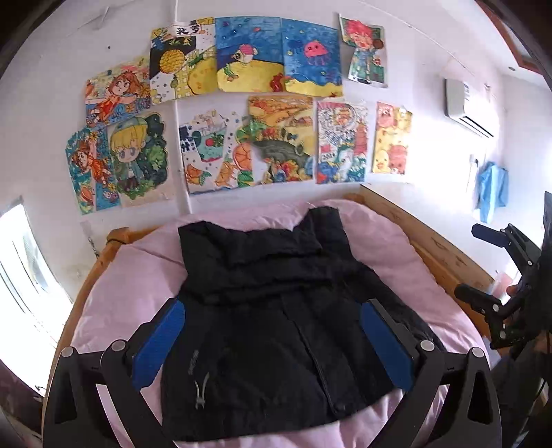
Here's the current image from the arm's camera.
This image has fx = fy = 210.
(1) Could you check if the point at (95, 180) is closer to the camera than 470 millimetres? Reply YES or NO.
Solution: NO
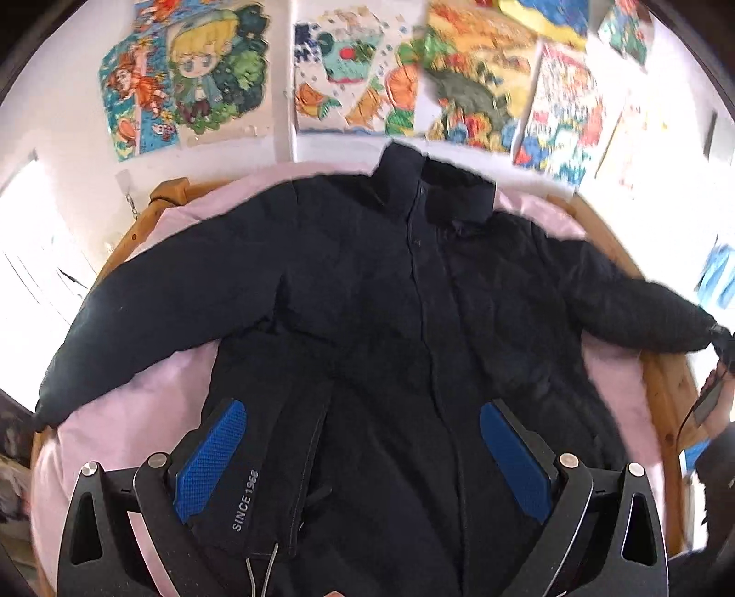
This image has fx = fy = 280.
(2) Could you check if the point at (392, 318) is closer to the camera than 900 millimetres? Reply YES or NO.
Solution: YES
